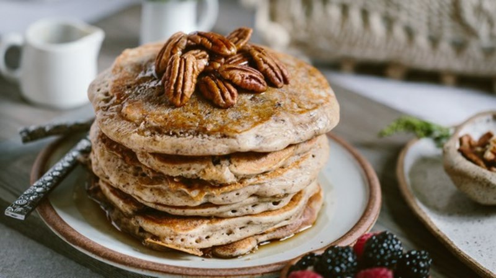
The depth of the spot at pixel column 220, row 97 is 43.2 cm.
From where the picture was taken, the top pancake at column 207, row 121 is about 42.4 cm away.
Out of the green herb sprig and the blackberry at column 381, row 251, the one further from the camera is the green herb sprig.
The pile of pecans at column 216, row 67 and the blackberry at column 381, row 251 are 12.4 cm apart.
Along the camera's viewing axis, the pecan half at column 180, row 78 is 43.4 cm out.
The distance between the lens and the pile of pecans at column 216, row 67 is 45.3 cm.
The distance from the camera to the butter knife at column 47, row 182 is 46.6 cm.
